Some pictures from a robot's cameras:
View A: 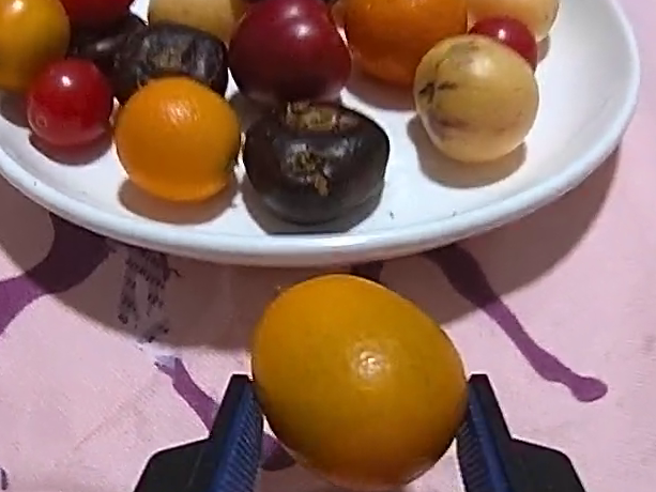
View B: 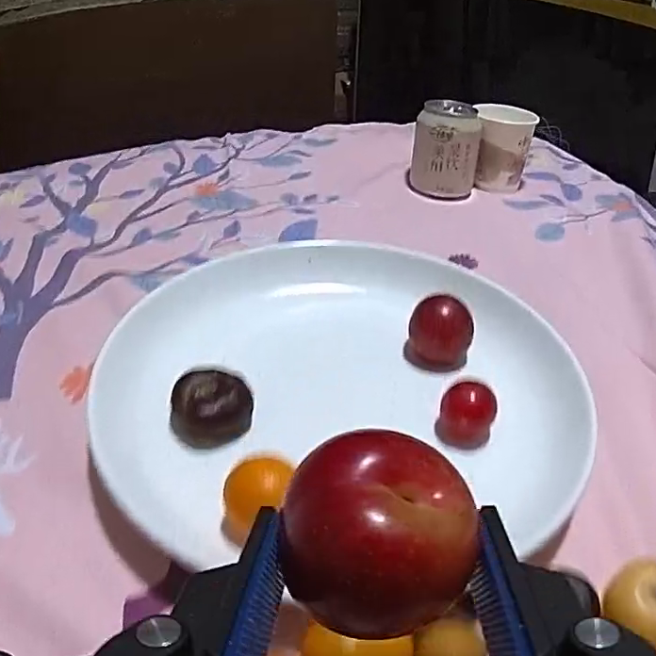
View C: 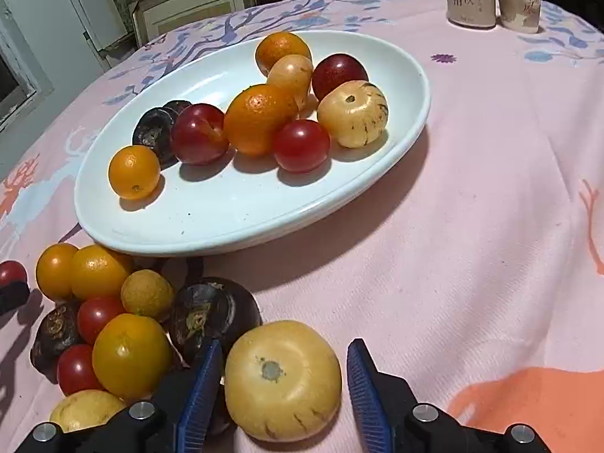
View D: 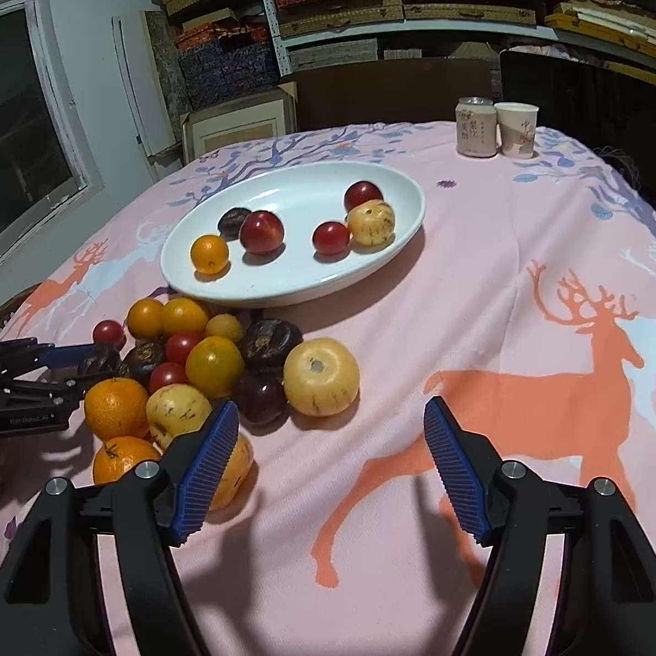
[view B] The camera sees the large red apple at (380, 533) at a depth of 4 inches.
